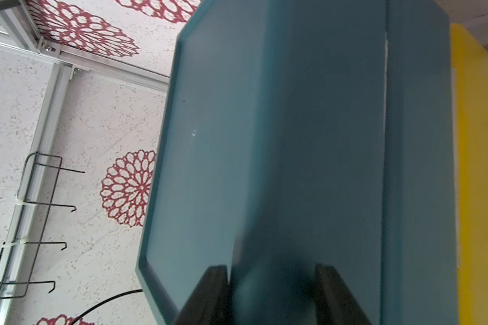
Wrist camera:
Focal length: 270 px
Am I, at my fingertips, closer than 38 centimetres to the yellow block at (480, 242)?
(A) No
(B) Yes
(B) Yes
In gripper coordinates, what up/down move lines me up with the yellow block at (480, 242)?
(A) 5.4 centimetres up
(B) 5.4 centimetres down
(B) 5.4 centimetres down
